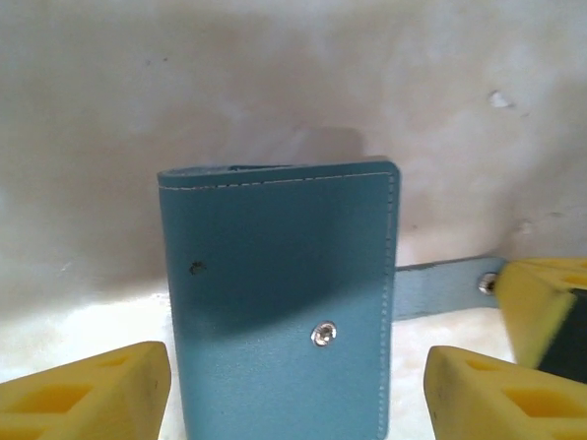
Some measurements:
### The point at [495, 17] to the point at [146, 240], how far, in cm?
13.8 cm

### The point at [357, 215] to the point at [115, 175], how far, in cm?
7.1 cm

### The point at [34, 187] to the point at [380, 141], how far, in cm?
10.6 cm

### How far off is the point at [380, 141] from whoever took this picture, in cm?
13.2 cm

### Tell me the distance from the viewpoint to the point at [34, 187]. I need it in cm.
10.8 cm

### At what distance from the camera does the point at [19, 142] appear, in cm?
10.4 cm

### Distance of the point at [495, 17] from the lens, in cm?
13.2 cm

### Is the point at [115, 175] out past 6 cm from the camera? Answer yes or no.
Yes

